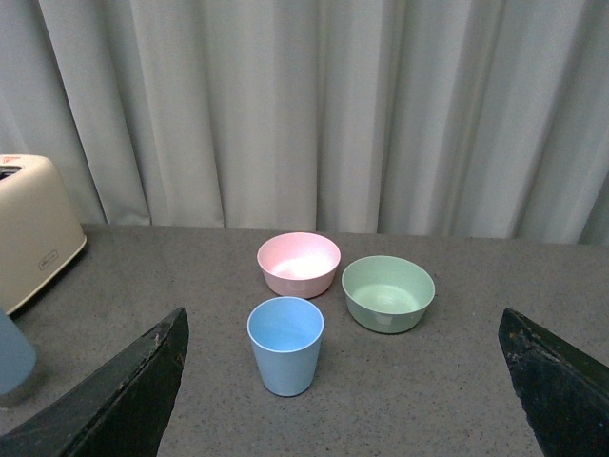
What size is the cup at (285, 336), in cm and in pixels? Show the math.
Real size ≈ 10.2 cm
Edge pixels: (285, 297), (285, 396)
Apparent size = 396 - 297 = 99 px
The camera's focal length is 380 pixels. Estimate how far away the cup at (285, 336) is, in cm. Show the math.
Depth = focal length × real size / apparent size = 380 × 10.2 / 99 = 39.2 cm
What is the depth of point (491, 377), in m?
0.423
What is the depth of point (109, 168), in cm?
65.2
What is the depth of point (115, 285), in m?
0.568
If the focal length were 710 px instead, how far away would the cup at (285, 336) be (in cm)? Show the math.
Depth = focal length × real size / apparent size = 710 × 10.2 / 99 = 73.2 cm
